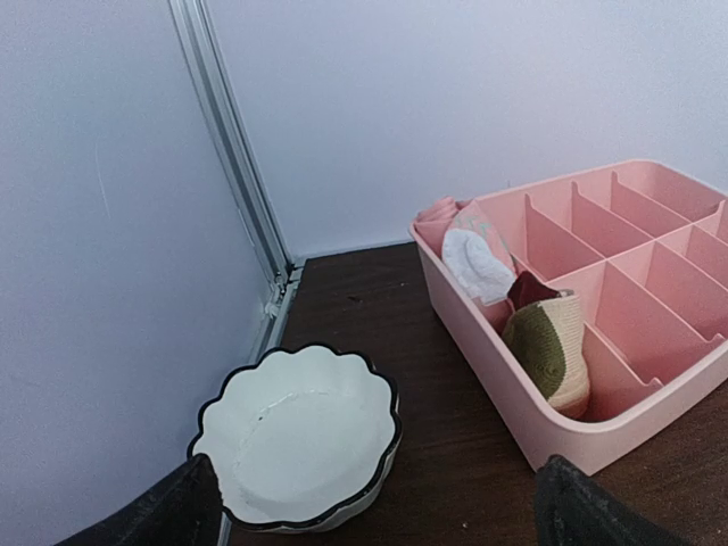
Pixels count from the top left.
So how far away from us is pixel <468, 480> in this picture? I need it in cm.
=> Approximately 21cm
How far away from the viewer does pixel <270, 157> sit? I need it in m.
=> Approximately 0.44m
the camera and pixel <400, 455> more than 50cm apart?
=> No
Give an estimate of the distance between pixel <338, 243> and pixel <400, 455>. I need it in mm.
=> Approximately 318mm
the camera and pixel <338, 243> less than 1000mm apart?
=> Yes
